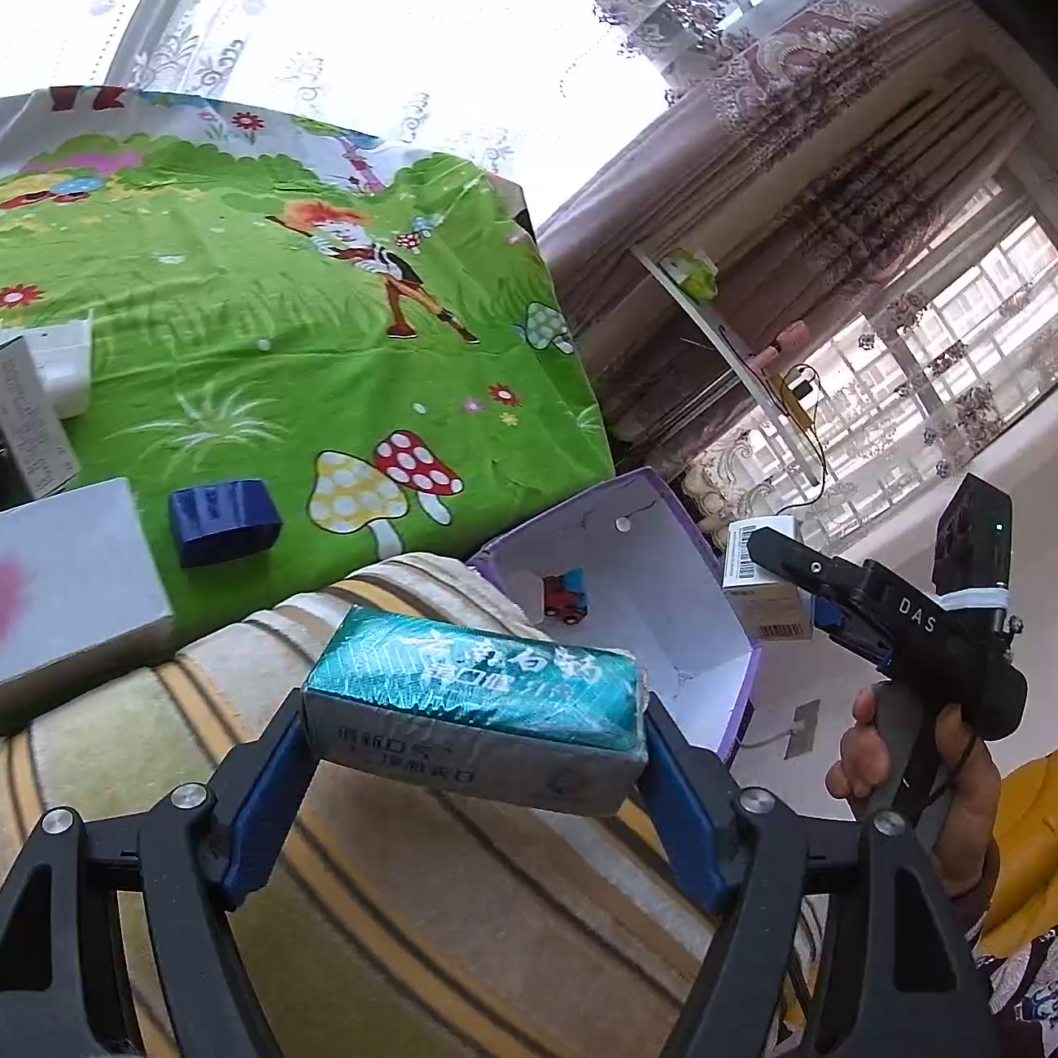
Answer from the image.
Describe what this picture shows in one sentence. A gripper holds a small teal and white box above a striped fabric surface, next to a green cartoon-print cloth with boxes on it, while a person's hand holds another gripper on the right.
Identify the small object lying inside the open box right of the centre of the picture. It is a small red and blue toy vehicle.
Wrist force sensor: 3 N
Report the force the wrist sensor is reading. 3 N
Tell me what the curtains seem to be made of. Fabric, with sheer lace parts
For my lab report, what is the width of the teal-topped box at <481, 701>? Around 3.4 centimetres.
